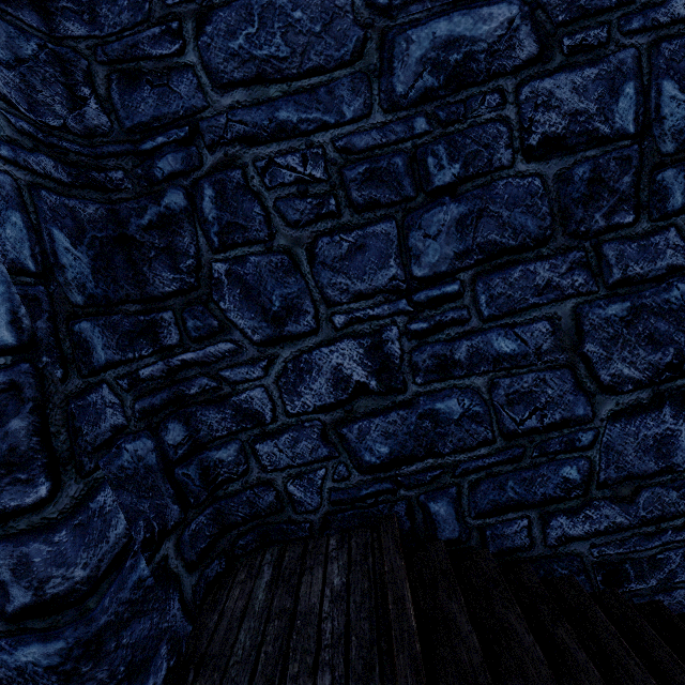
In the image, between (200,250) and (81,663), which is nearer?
(81,663)

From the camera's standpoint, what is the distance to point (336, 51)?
2.54 metres

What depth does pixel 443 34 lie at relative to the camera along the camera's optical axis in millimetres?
2498

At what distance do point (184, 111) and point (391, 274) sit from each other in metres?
2.03

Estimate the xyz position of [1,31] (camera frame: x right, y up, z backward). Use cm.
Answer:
(-219, 199, -220)

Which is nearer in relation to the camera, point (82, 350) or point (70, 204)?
point (82, 350)

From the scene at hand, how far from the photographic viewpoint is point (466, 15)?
247 centimetres

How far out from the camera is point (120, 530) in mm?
1816

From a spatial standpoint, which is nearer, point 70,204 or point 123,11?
point 70,204

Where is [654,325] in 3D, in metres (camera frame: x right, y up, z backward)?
(2.52, 0.13, -2.76)

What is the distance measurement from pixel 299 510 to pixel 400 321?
1939 millimetres

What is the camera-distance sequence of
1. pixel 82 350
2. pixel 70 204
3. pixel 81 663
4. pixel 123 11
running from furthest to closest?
pixel 123 11 → pixel 70 204 → pixel 82 350 → pixel 81 663

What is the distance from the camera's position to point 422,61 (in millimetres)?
2529

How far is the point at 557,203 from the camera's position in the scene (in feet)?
8.69

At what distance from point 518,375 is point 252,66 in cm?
320

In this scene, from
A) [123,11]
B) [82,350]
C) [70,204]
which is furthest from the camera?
[123,11]

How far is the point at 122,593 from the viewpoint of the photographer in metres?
1.73

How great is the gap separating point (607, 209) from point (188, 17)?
11.4 ft

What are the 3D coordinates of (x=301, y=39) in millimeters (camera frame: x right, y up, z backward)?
(-305, 2246, -2535)

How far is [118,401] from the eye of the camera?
2.37 m

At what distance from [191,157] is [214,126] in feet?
0.98

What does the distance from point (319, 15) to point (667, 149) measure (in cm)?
277

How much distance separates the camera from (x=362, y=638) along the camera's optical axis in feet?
6.63
